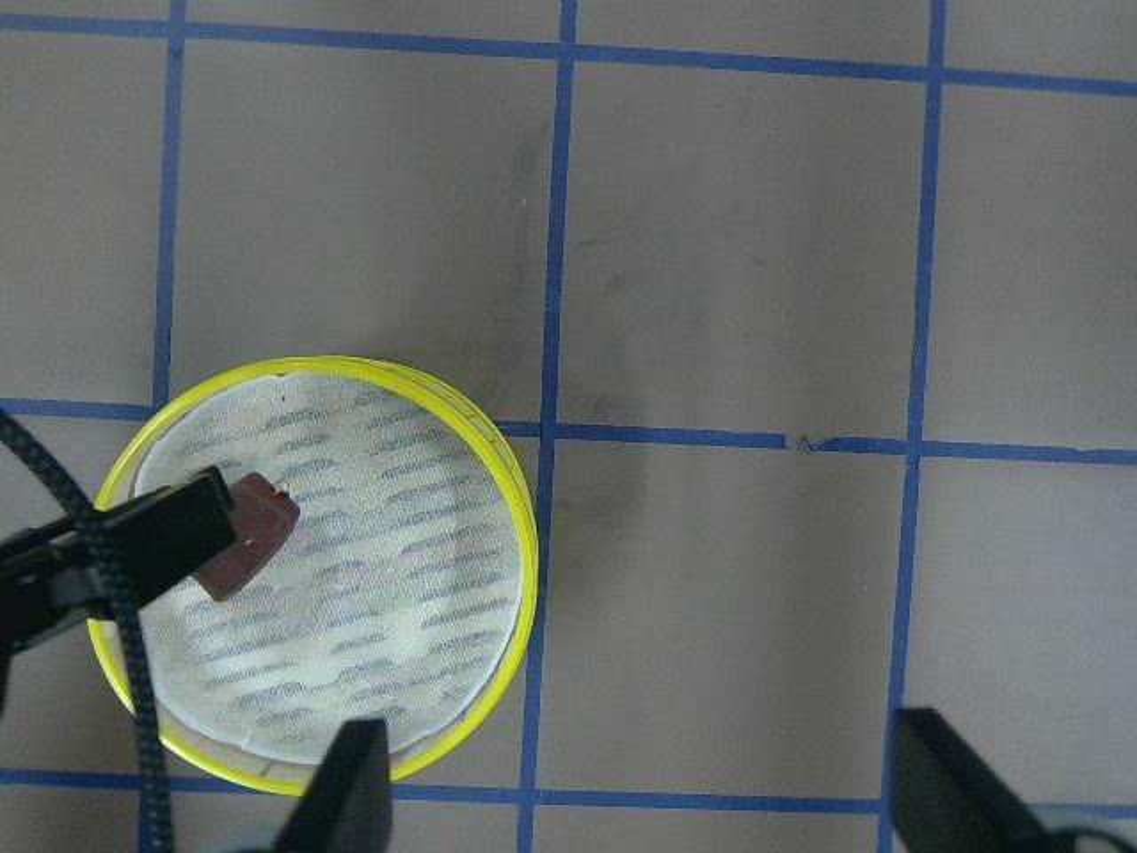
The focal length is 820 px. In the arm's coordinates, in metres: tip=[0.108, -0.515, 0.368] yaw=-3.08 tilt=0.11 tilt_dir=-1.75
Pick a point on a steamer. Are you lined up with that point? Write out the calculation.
Steamer: pixel (517, 516)
Going straight down, the gripper lands at: (579, 523)
Offset right in the picture: about -0.034 m
Offset up in the picture: about 0.017 m
Picture right, in the arm's axes = (cos(yaw), sin(yaw)) = (cos(-3.08), sin(-3.08)) = (-0.998, -0.062)
Picture up, in the arm's axes = (-sin(yaw), cos(yaw)) = (0.062, -0.998)
Move = offset right * picture right + offset up * picture up = -0.034 * (-0.998, -0.062) + 0.017 * (0.062, -0.998) = (0.035, -0.015) m
Target = tip + move = (0.108, -0.515) + (0.035, -0.015) = (0.143, -0.530) m
Distance to move = sqrt(0.035^2 + (-0.015)^2) = 0.038 m
Lined up (within 0.02 m)? 0.038 >= 0.02, so no
